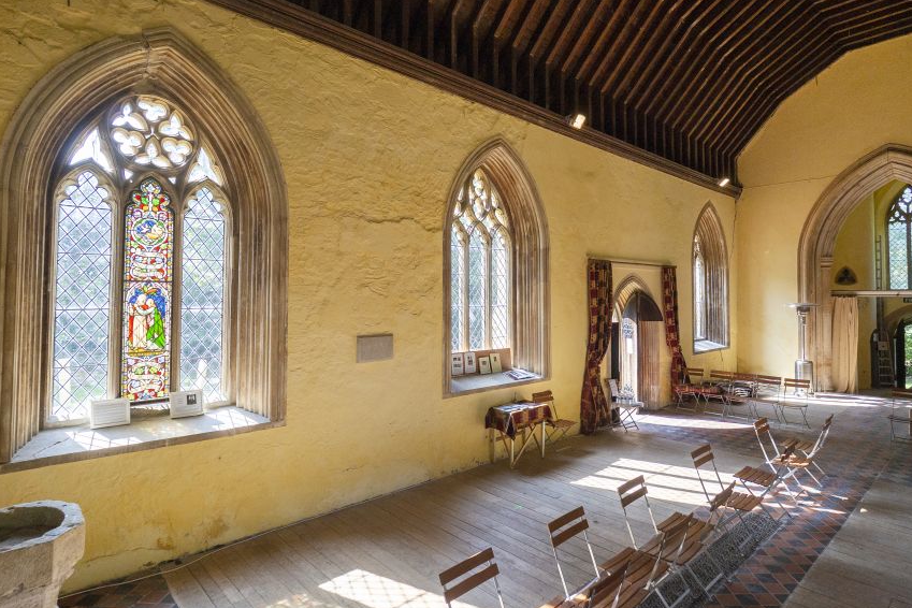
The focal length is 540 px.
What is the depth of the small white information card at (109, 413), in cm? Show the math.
Endpoints: (88, 413), (131, 413)
Physical size ≈ 38.8 cm
Apparent size = 131 − 88 = 43 px
Distance = focal length × physical size / apparent size = 540 × 38.8 / 43 = 487.3 cm
